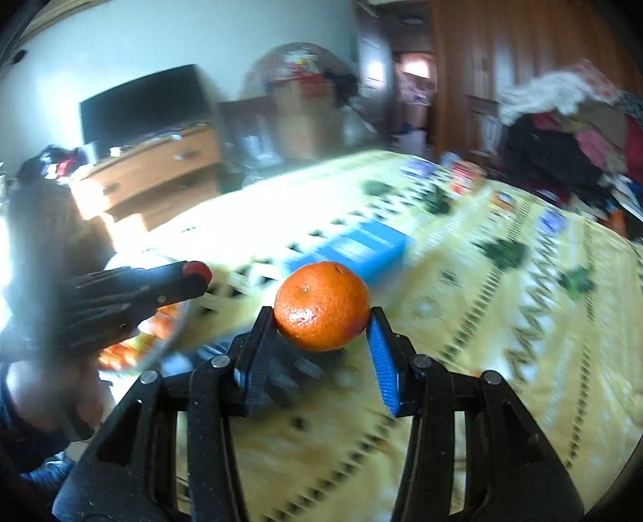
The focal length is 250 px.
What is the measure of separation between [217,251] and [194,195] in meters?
0.847

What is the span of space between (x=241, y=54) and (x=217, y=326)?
75.65 inches

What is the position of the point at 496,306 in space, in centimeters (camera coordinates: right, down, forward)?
(34.4, 9.6, 37.5)

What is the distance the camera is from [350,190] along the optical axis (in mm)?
816

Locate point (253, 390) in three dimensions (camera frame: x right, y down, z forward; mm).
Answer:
(-21, 46, 73)

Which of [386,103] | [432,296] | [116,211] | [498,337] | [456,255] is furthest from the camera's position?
[386,103]

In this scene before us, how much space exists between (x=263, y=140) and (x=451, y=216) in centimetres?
136.6

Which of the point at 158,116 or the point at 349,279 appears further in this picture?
the point at 158,116

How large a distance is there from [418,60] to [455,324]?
11.850 feet

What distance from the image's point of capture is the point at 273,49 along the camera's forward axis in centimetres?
145.0

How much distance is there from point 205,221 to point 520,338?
33.48 inches

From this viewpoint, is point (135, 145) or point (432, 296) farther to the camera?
point (135, 145)

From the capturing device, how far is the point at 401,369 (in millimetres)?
73

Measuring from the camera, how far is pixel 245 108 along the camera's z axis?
59.40 inches

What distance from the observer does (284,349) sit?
25.1cm

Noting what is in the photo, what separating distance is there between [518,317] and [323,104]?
1.787 meters

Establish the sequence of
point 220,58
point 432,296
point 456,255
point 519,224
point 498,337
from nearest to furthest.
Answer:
point 498,337 → point 432,296 → point 456,255 → point 519,224 → point 220,58

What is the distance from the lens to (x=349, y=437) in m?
0.244

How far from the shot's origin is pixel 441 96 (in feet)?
4.801

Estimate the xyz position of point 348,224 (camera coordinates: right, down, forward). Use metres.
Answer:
(0.083, -0.081, 0.638)

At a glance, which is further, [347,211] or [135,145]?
[135,145]

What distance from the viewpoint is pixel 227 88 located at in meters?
1.403

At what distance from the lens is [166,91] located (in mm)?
1060
